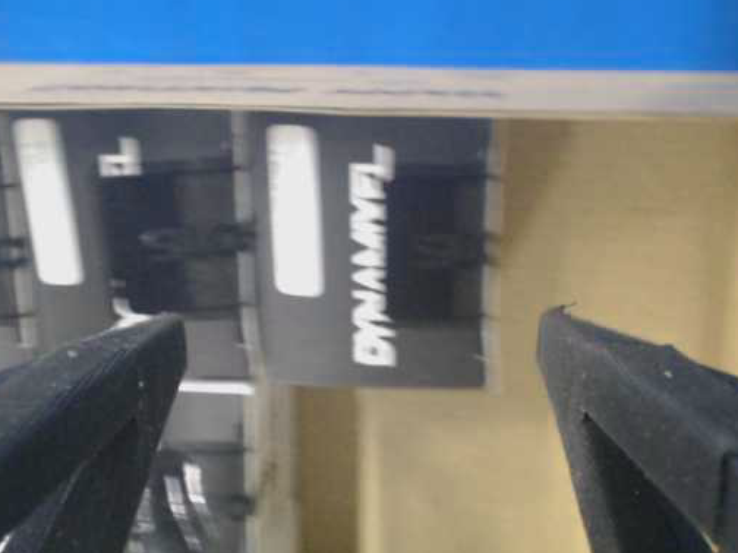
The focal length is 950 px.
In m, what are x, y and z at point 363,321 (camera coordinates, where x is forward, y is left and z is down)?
(0.199, 0.001, 0.009)

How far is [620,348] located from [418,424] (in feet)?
0.463

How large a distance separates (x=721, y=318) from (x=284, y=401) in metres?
0.114

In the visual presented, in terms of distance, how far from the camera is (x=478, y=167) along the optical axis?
187mm

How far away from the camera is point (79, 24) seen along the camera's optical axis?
24.4 cm

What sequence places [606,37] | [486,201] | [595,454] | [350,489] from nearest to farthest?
[595,454], [486,201], [606,37], [350,489]

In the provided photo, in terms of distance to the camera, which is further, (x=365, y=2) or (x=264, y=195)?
(x=365, y=2)

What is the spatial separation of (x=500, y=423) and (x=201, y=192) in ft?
0.376

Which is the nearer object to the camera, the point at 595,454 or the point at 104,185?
the point at 595,454

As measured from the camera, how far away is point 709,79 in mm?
217

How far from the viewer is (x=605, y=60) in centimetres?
23.4

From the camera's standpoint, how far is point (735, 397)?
107mm

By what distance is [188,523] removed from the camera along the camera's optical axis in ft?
0.720

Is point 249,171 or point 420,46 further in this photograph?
point 420,46

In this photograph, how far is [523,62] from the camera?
23.6 centimetres

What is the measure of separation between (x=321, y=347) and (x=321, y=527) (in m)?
0.097

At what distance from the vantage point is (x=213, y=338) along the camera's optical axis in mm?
204

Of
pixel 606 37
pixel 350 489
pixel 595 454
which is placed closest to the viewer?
pixel 595 454

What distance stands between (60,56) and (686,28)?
156mm

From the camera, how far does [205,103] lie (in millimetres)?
175

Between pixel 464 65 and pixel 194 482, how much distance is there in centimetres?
12.0

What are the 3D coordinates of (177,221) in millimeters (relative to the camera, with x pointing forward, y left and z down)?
(197, 40, -11)

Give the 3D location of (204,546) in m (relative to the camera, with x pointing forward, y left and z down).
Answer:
(0.221, 0.039, 0.064)
